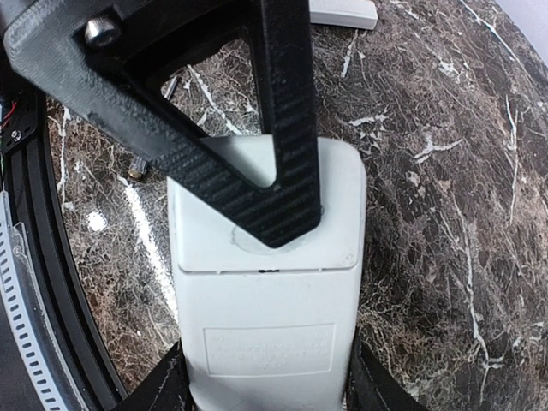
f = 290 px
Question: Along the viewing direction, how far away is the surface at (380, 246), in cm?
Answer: 24.0

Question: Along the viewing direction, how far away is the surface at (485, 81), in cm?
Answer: 27.3

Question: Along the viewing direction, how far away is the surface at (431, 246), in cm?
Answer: 23.8

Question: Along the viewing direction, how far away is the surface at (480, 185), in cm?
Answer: 24.8

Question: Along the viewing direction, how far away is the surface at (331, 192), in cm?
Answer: 7.4

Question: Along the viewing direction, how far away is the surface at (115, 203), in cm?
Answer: 25.2

